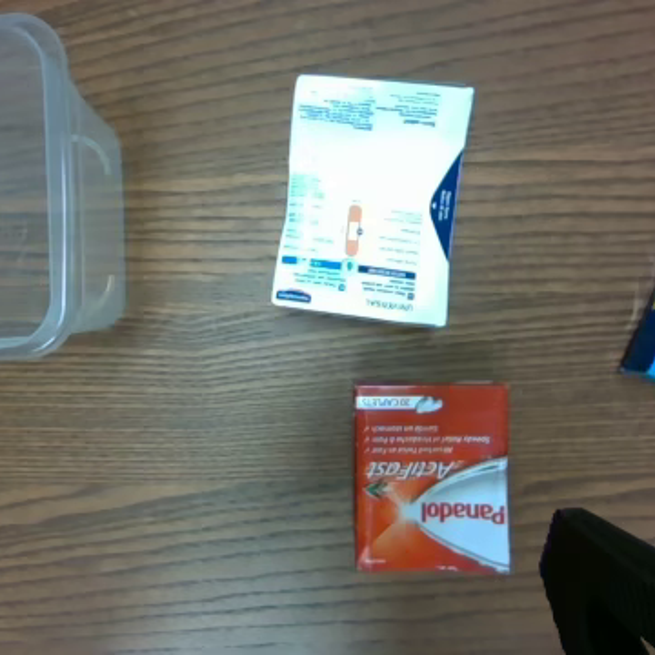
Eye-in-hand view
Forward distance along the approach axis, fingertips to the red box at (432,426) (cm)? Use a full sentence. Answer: Moving straight along its axis, the tool tip reaches the level of the red box at (432,426) after 15.7 cm.
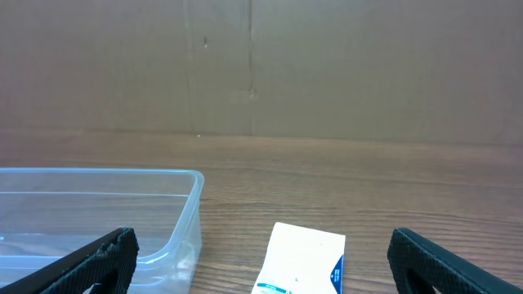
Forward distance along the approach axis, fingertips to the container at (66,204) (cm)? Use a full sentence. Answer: Moving straight along its axis, the tool tip reaches the level of the container at (66,204) after 23.1 cm.
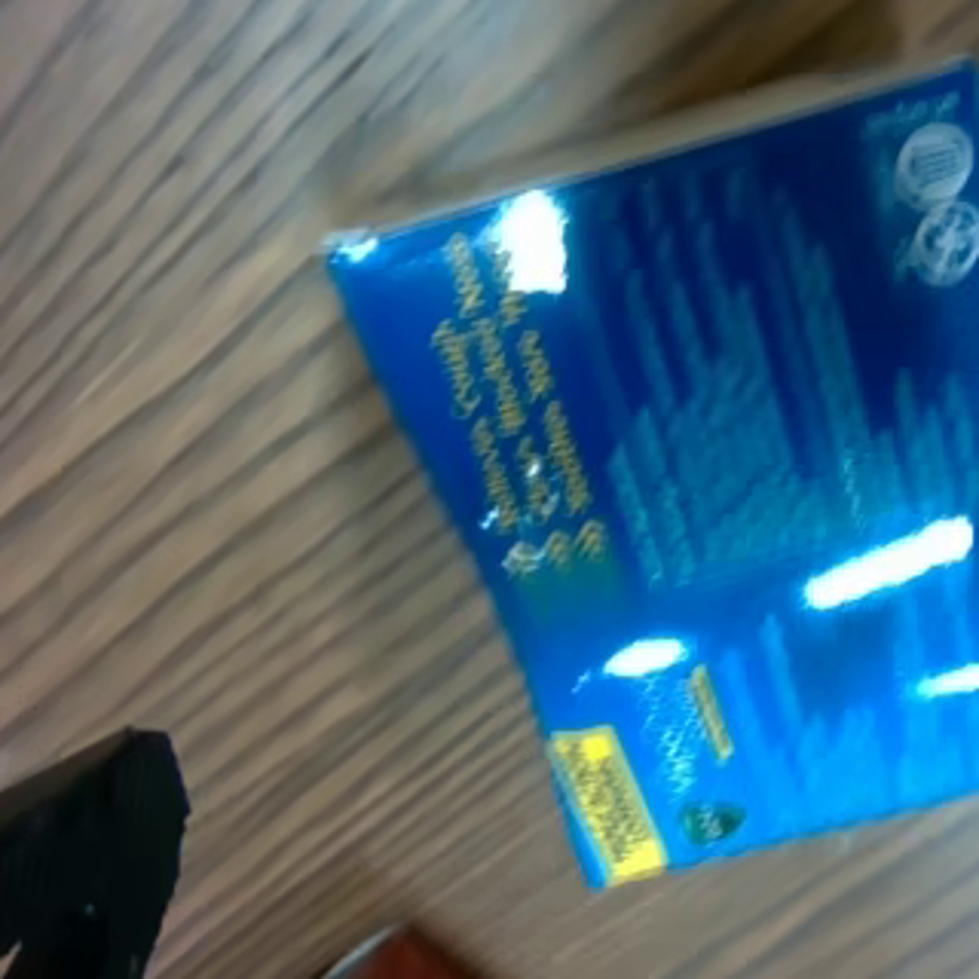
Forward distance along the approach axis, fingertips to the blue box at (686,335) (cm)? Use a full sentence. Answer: Moving straight along its axis, the tool tip reaches the level of the blue box at (686,335) after 4.7 cm.
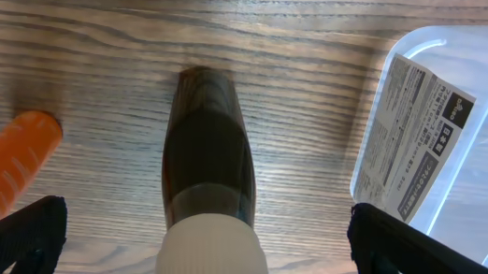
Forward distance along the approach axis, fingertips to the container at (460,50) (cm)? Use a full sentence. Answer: Moving straight along its axis, the tool tip reaches the level of the container at (460,50) after 8.1 cm.
